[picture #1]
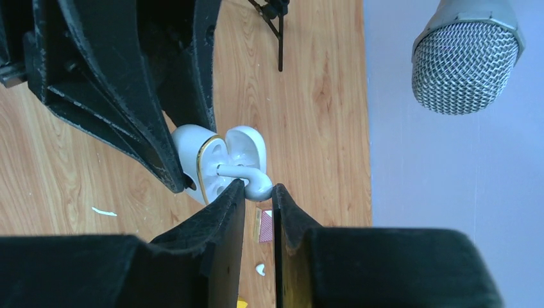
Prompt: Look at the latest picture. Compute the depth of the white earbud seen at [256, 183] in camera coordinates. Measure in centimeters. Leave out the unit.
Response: 13.7

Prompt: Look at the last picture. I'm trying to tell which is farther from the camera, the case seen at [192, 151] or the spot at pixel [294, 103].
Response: spot at pixel [294, 103]

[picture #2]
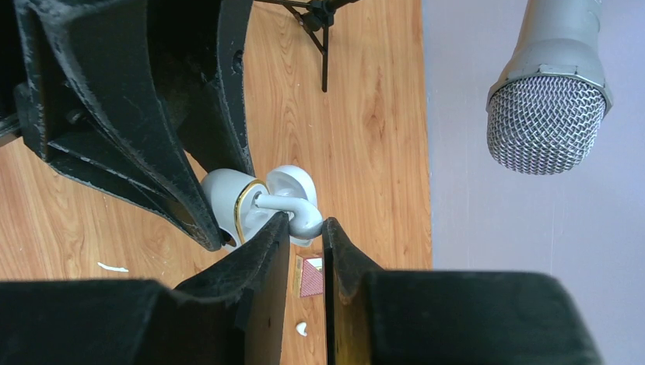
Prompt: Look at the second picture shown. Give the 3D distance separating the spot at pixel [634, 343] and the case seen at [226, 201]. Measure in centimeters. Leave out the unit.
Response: 66.5

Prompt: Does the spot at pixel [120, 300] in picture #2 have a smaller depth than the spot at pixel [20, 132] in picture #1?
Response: Yep.

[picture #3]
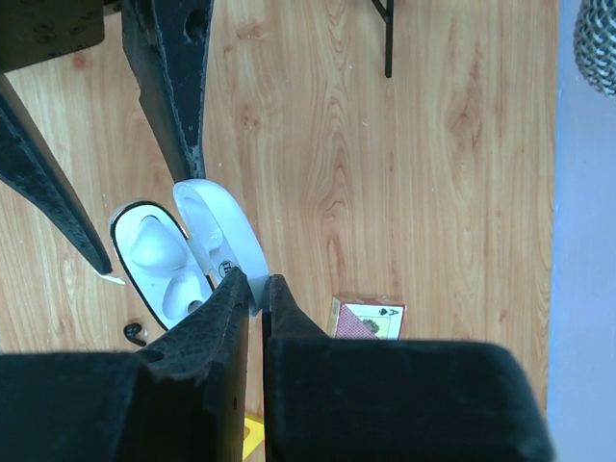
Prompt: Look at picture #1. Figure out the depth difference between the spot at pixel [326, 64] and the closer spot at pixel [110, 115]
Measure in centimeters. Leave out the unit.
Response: 47.0

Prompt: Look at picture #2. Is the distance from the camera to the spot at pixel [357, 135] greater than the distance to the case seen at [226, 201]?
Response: Yep.

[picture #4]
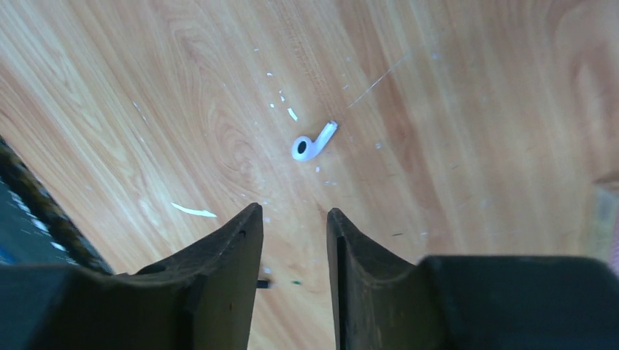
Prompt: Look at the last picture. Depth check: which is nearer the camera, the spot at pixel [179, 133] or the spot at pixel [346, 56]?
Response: spot at pixel [346, 56]

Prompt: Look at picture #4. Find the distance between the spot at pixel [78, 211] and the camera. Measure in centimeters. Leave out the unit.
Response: 25.1

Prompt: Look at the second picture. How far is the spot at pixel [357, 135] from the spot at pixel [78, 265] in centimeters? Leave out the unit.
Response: 43.8

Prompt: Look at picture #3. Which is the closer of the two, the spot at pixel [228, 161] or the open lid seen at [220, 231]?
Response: open lid seen at [220, 231]

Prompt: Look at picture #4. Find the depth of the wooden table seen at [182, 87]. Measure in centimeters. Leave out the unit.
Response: 19.3

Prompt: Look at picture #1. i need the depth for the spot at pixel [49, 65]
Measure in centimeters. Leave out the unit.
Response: 10.2

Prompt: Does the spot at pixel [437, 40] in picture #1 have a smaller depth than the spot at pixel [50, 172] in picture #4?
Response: Yep.

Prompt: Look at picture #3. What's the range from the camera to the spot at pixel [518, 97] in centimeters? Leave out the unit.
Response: 56.2

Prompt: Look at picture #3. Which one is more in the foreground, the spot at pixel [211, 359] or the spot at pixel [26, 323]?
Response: spot at pixel [211, 359]

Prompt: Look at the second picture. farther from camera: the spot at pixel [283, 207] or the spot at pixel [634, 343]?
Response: spot at pixel [634, 343]

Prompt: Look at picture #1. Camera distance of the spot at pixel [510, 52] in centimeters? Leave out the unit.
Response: 13.1

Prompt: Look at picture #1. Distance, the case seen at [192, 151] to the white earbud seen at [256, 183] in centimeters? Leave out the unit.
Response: 3.6

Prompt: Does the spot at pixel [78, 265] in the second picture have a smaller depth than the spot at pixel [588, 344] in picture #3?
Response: Yep.

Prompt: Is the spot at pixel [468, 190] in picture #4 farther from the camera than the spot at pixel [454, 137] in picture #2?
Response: Nope.

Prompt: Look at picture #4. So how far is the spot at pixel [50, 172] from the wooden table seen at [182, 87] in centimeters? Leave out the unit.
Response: 14.0

